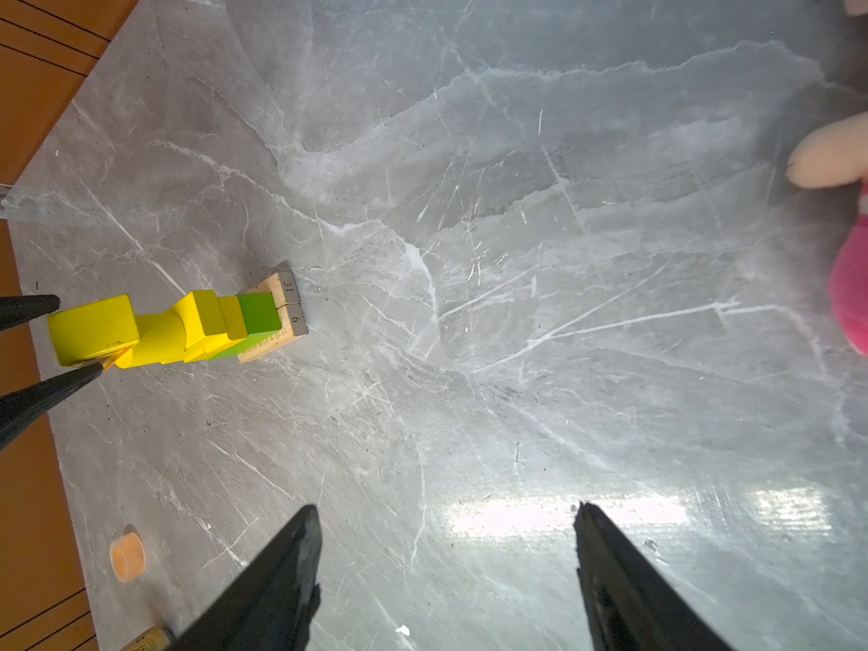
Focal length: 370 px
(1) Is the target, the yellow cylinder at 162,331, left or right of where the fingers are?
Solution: left
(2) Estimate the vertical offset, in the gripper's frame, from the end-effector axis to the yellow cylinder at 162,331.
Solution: down: 2.6 centimeters
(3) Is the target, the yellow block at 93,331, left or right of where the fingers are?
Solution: left
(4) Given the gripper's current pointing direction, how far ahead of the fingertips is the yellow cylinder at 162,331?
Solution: roughly 14.4 centimeters
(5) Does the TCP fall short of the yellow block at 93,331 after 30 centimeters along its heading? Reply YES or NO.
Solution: NO
